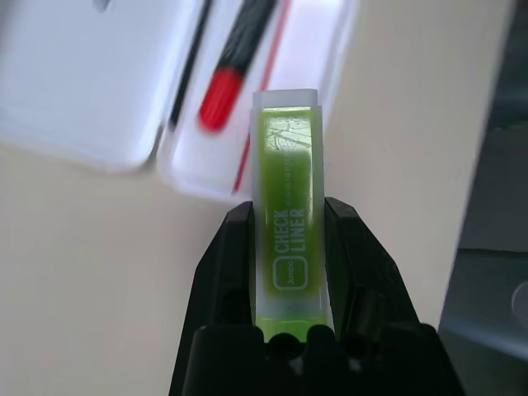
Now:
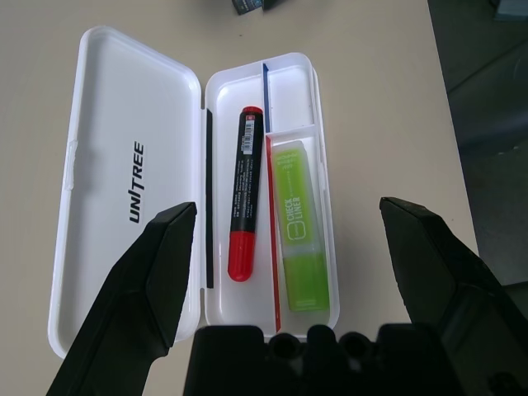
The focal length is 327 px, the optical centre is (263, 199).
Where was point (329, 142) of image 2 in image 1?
[359, 10]
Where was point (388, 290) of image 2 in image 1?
[364, 185]
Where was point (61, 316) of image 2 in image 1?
out of view
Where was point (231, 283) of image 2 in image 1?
[197, 130]
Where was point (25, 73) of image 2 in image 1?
out of view
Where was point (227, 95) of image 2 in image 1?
out of view
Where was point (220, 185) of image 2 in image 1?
[219, 18]
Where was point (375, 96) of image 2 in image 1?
out of view
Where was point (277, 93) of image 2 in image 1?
out of view
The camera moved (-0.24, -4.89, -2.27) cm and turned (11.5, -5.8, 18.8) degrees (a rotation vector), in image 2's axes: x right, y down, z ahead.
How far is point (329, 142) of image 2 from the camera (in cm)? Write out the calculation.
Same point in image 1: (359, 10)
Lens distortion: small
With the camera's turn undone = (359, 10) rotated by (-11.5, 5.8, -18.8) degrees = (332, 61)
Parallax in y = 61 - 142 = -81 px
Pixels from centre = 61 - 199 = -138 px
Depth = (focal length * move down - pixels from centre * move ahead) / parallax = (327 * (-4.89) - (-138) * (-2.27)) / (-81) = (-1599.03 - 313.26) / (-81) = -1912.29 / (-81) = 23.6 cm
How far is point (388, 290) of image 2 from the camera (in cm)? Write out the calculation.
Same point in image 1: (364, 185)
Lens distortion: small
With the camera's turn undone = (364, 185) rotated by (-11.5, 5.8, -18.8) degrees = (402, 212)
Parallax in y = 212 - 290 = -78 px
Pixels from centre = 212 - 199 = 13 px
Depth = (focal length * move down - pixels from centre * move ahead) / parallax = (327 * (-4.89) - 13 * (-2.27)) / (-78) = (-1599.03 - (-29.51)) / (-78) = -1569.52 / (-78) = 20.1 cm
